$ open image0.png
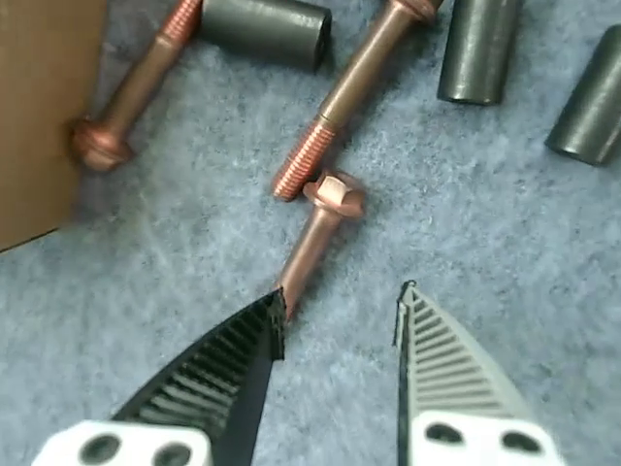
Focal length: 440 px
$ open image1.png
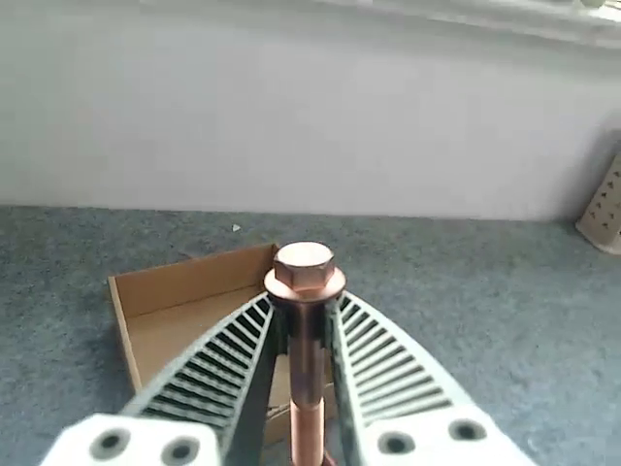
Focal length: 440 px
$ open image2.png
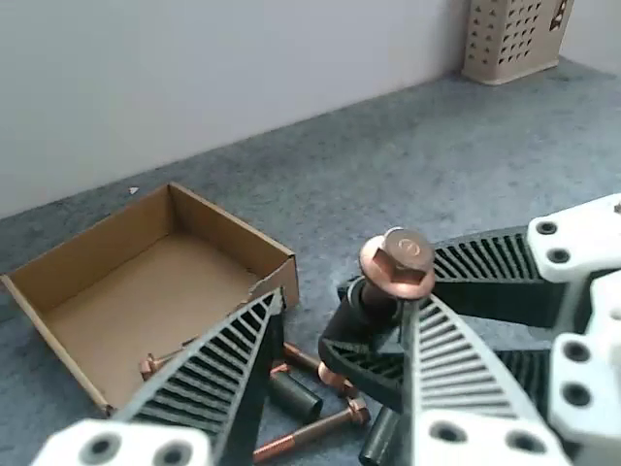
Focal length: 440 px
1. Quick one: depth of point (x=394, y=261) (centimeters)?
approximately 10.3 cm
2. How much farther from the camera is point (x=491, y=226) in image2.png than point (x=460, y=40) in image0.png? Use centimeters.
24.5 cm
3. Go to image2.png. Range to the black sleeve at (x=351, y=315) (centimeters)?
approximately 11.4 cm
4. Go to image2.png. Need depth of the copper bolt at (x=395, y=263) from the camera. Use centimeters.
approximately 10.3 cm
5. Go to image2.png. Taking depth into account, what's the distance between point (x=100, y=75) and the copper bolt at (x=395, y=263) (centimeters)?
approximately 43.1 cm
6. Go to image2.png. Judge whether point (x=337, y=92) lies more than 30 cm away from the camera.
yes
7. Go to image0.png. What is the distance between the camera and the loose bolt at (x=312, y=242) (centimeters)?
approximately 13.8 cm
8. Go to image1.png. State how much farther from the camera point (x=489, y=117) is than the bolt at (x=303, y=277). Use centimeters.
approximately 41.5 cm
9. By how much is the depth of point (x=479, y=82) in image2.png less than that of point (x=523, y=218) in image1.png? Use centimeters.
10.2 cm
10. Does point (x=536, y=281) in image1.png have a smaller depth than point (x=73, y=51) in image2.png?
no
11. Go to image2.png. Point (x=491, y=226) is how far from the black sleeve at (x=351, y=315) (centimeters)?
approximately 28.3 cm
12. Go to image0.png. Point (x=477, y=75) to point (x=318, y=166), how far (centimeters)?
approximately 5.3 cm
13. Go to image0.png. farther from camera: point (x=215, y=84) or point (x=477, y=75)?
point (x=215, y=84)
